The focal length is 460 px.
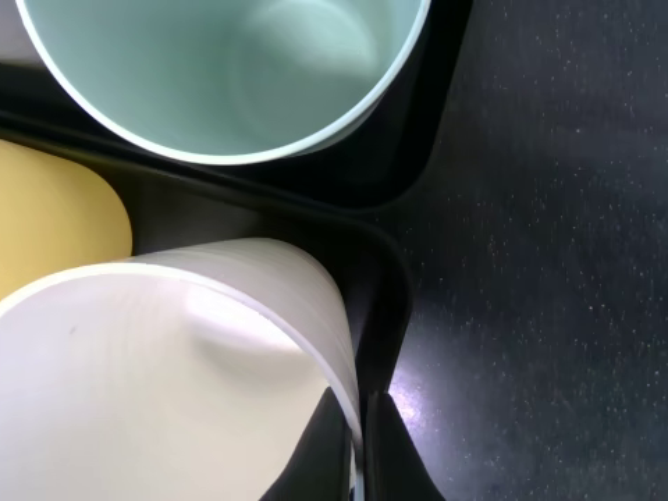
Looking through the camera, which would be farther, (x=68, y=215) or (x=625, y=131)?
(x=625, y=131)

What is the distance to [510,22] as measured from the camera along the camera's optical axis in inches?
5.94

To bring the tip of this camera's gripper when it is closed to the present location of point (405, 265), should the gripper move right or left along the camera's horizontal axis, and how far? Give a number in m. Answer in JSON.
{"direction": "right", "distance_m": 0.021}

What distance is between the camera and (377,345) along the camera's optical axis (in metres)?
0.169

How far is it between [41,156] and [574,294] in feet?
0.584

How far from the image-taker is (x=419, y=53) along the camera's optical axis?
0.511 feet

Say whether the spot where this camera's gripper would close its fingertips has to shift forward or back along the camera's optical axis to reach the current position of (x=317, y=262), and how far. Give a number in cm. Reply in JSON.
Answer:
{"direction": "forward", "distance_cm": 6.6}

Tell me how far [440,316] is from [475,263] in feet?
0.077

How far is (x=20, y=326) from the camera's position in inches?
3.23

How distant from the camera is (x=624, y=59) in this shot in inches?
5.83

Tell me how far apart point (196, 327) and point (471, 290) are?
9.6 cm

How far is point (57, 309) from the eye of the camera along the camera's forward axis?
0.089 metres

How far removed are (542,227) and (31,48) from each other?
0.633 feet

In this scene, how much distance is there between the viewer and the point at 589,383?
16.6 centimetres

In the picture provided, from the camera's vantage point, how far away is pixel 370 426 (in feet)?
0.266

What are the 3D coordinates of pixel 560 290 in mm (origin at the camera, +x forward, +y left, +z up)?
(163, -83, -15)

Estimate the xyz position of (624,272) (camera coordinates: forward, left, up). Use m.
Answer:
(0.160, -0.106, -0.008)

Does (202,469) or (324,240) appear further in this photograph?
(324,240)

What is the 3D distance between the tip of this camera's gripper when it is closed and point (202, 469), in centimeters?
4.5

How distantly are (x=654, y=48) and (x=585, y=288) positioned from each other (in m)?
0.085

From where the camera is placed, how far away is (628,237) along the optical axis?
15.8 cm

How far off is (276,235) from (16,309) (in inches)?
3.86

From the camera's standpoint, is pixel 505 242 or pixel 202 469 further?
pixel 505 242

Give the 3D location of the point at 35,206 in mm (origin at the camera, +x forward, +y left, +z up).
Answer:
(112, 71, 10)

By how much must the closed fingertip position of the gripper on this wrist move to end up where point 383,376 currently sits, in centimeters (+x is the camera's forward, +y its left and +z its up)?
(7.3, -1.4, -1.2)
